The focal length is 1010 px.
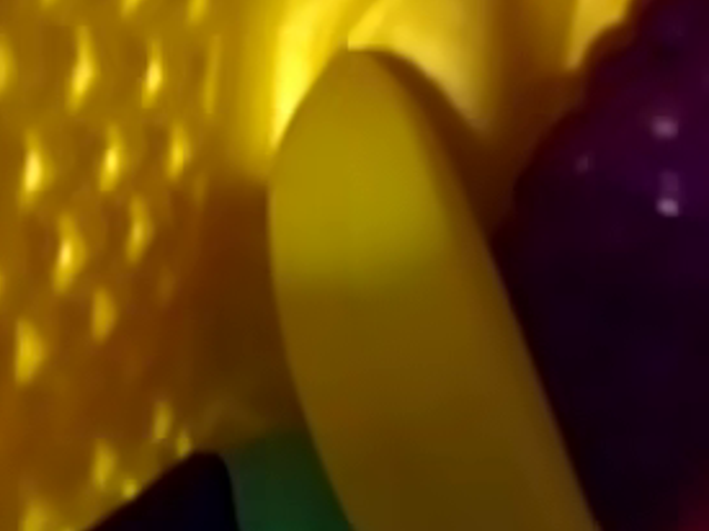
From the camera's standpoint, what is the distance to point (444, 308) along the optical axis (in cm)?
14.2

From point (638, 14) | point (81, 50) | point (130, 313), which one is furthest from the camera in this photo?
point (638, 14)

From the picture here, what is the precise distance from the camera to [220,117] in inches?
7.22

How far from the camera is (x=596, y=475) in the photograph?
17.8 cm

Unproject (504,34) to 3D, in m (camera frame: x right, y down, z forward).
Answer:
(0.029, -0.047, 0.198)

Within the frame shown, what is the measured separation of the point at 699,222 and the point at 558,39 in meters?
0.05

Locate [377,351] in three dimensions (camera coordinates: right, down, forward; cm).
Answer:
(0.3, 1.2, 14.5)

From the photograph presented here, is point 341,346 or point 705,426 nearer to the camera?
point 341,346

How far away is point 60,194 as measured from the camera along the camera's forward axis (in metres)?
0.14

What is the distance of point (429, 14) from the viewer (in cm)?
19.8

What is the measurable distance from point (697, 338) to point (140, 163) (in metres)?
0.10

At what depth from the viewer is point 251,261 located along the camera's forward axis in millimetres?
201

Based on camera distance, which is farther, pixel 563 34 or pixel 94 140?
pixel 563 34

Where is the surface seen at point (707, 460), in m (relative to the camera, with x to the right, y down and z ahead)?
(0.067, 0.038, 0.182)

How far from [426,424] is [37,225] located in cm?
6.2

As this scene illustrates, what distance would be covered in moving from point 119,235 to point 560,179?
0.07m

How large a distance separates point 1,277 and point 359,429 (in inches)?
2.20

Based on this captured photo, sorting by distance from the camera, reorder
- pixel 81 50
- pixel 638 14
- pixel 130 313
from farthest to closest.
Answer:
pixel 638 14
pixel 130 313
pixel 81 50

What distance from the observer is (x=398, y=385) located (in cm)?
14.4

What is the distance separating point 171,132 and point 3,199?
0.04m

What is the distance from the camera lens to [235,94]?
18.7cm

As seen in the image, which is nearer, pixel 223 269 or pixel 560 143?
pixel 560 143

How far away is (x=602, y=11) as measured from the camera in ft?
0.64
